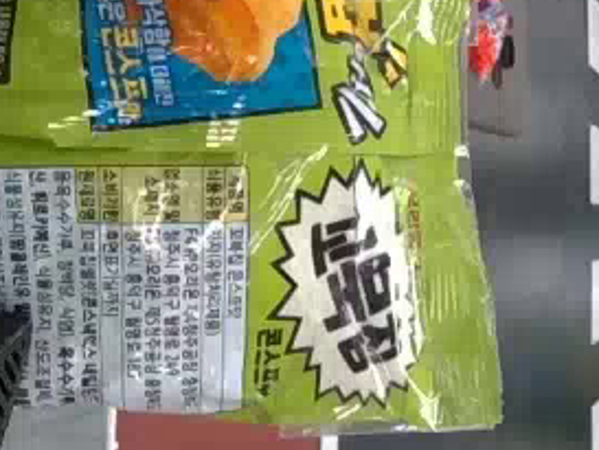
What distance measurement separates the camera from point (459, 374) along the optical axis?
0.620 feet

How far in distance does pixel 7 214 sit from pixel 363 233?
2.66 inches

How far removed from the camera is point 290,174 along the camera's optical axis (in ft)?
0.56

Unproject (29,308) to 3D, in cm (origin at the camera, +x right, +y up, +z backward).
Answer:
(-5.0, -1.5, -17.0)

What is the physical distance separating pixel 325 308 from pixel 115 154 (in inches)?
1.99

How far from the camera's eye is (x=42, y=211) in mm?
166

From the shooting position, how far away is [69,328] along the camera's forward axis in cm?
17.1

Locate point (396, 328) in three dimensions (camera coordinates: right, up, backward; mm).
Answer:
(20, -21, -180)

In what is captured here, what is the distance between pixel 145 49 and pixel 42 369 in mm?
63

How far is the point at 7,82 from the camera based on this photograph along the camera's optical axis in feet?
0.53

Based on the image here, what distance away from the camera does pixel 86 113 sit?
16.3 centimetres

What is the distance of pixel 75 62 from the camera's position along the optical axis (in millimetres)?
162

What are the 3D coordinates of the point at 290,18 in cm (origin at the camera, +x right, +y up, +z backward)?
(-0.2, 4.0, -16.3)

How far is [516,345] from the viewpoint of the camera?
13.943 feet

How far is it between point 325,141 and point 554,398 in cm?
488.7

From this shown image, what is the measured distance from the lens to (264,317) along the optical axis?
17.3 cm
